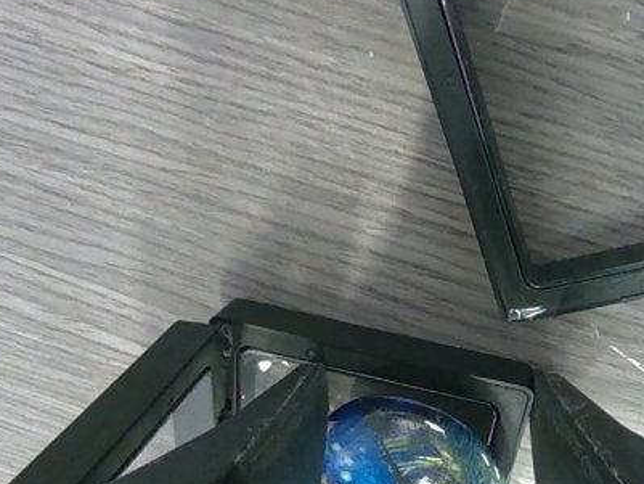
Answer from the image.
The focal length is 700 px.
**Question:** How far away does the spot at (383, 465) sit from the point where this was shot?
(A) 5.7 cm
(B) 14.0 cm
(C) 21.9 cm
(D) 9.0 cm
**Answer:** (B)

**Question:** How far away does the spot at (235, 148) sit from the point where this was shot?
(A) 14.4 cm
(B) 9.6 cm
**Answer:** (A)

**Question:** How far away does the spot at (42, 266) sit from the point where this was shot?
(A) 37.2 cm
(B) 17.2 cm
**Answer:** (B)

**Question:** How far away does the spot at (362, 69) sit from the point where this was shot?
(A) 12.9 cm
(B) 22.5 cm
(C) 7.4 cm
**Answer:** (A)

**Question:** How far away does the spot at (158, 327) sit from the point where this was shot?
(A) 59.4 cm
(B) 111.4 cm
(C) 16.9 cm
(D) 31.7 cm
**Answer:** (C)

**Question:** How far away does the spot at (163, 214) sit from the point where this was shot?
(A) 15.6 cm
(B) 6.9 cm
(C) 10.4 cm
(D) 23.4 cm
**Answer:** (A)

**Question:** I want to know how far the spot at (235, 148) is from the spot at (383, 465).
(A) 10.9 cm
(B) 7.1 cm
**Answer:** (B)

